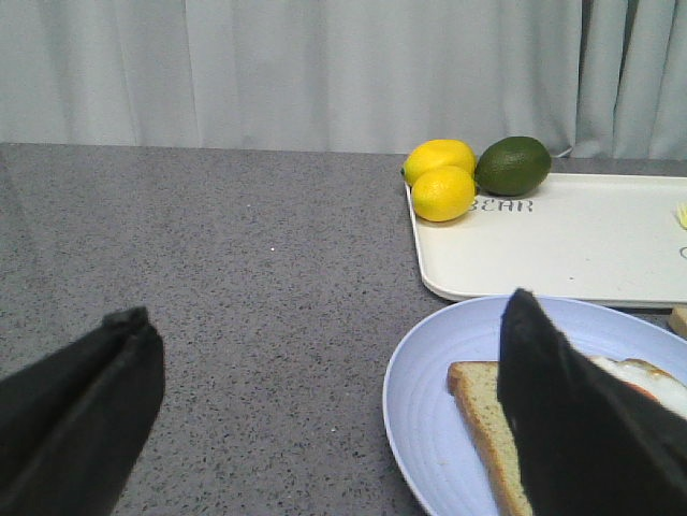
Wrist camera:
Input: Is the point at 595,372 in front of the point at 476,321, as seen from the camera?
Output: Yep
Input: What is the distance between the camera and the point at 261,237 in centimetres? Digits only.
Output: 53.1
Input: Tell me which of the point at 243,474 and the point at 552,292 sits nearer to the lens.
Output: point at 243,474
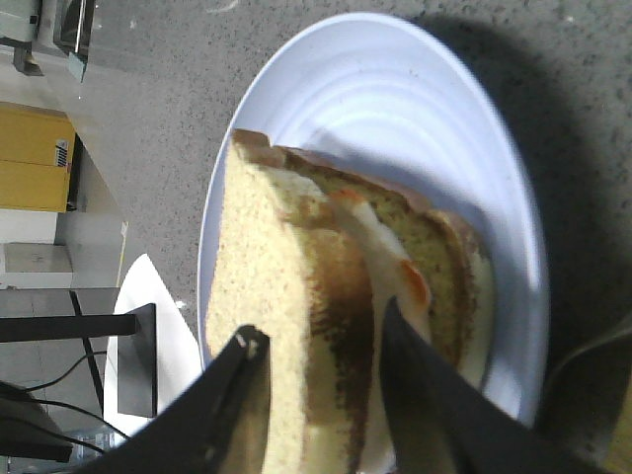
Input: Is the point at 485,444 in front of the point at 245,392, as seen from the camera?
Output: Yep
Input: What is the distance between the camera and the point at 449,197 in centimetres? Digits only.
Output: 17.5
Input: Tell me which of the point at 457,415 and the point at 582,263 sits nearer to the lens.
Output: point at 457,415
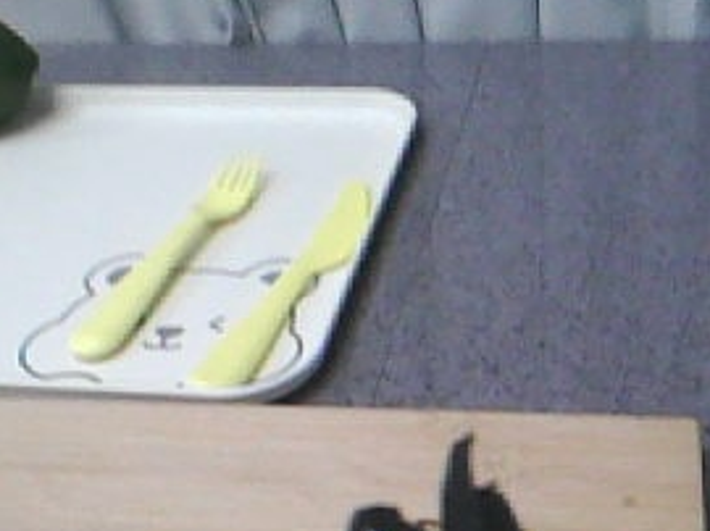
Input: Is the point at 103,222 in front of the point at 453,337, as seen from the camera?
Output: Nope
Input: What is the distance between the camera and the point at 677,88 in centimetres? Digits only.
Output: 69.0
Input: Tell me which of the point at 80,340 and the point at 366,185 sits nearer to the lens.
Output: point at 80,340
